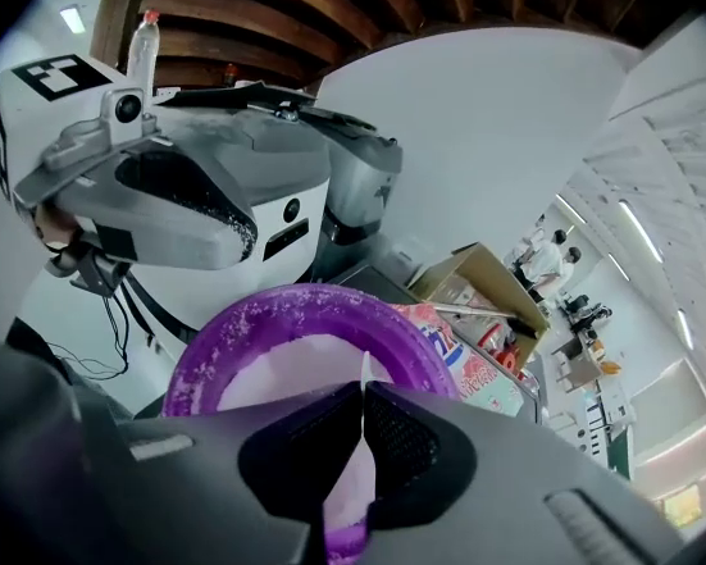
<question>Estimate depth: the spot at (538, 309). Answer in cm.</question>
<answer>Looks like 63 cm.</answer>
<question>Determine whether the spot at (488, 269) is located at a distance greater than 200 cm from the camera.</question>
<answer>No</answer>
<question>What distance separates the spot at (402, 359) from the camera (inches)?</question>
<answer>It's 6 in away.</answer>
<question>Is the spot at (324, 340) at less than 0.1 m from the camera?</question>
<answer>No</answer>
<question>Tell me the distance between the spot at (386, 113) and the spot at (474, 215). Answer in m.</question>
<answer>Around 0.82 m.</answer>
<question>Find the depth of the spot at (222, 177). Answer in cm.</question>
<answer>Approximately 9 cm.</answer>
